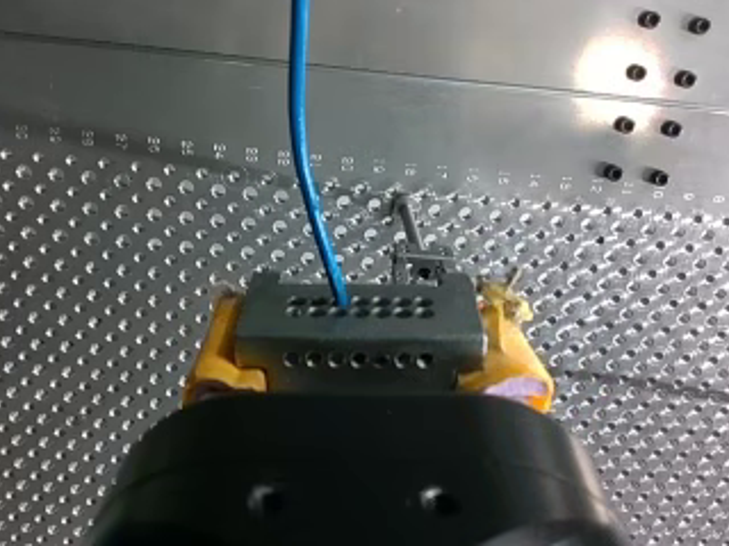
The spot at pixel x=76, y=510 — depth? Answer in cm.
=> It's roughly 54.3 centimetres from the lens.
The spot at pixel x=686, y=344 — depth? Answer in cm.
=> It's roughly 49.4 centimetres from the lens.
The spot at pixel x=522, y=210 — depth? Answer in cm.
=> It's roughly 46.0 centimetres from the lens.
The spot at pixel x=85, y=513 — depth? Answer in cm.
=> It's roughly 54.2 centimetres from the lens.
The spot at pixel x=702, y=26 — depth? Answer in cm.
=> It's roughly 42.0 centimetres from the lens.
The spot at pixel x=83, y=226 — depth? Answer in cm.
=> It's roughly 46.3 centimetres from the lens.
